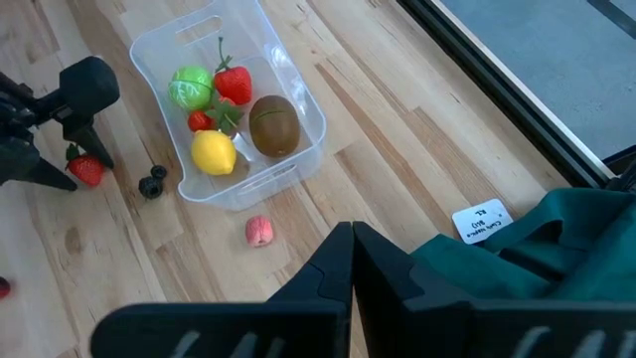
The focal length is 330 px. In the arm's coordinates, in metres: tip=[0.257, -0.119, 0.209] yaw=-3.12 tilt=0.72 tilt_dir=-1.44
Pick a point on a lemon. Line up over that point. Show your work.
Lemon: at (215, 152)
Spot straight below the gripper: (353, 278)
Gap right in the picture ≈ -0.140 m
Gap up in the picture ≈ 0.123 m
Picture right, in the arm's axes = (cos(yaw), sin(yaw)) = (cos(-3.12), sin(-3.12)) = (-1.000, -0.022)
Picture up, in the arm's axes = (-sin(yaw), cos(yaw)) = (0.022, -1.000)
Move = gap right × picture right + gap up × picture up = -0.140 × (-1.000, -0.022) + 0.123 × (0.022, -1.000) = (0.143, -0.120) m
Target = tip + move = (0.257, -0.119) + (0.143, -0.120) = (0.400, -0.239) m
Distance to move = √(0.143² + (-0.120)²) = 0.187 m
Lined up before the move (within 0.02 m)? 0.187 ≥ 0.02, so no
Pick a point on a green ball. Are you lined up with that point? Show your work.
Green ball: at (191, 87)
Spot straight below the gripper: (353, 278)
Gap right in the picture ≈ -0.173 m
Gap up in the picture ≈ 0.199 m
Picture right, in the arm's axes = (cos(yaw), sin(yaw)) = (cos(-3.12), sin(-3.12)) = (-1.000, -0.022)
Picture up, in the arm's axes = (-sin(yaw), cos(yaw)) = (0.022, -1.000)
Move = gap right × picture right + gap up × picture up = -0.173 × (-1.000, -0.022) + 0.199 × (0.022, -1.000) = (0.177, -0.195) m
Target = tip + move = (0.257, -0.119) + (0.177, -0.195) = (0.434, -0.314) m
Distance to move = √(0.177² + (-0.195)²) = 0.263 m
Lined up (within 0.02 m)? 0.263 ≥ 0.02, so no
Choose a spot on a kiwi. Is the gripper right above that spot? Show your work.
Kiwi: at (273, 125)
Spot straight below the gripper: (353, 278)
Gap right in the picture ≈ -0.078 m
Gap up in the picture ≈ 0.148 m
Picture right, in the arm's axes = (cos(yaw), sin(yaw)) = (cos(-3.12), sin(-3.12)) = (-1.000, -0.022)
Picture up, in the arm's axes = (-sin(yaw), cos(yaw)) = (0.022, -1.000)
Move = gap right × picture right + gap up × picture up = -0.078 × (-1.000, -0.022) + 0.148 × (0.022, -1.000) = (0.081, -0.146) m
Target = tip + move = (0.257, -0.119) + (0.081, -0.146) = (0.338, -0.265) m
Distance to move = √(0.081² + (-0.146)²) = 0.167 m
Lined up (within 0.02 m)? 0.167 ≥ 0.02, so no
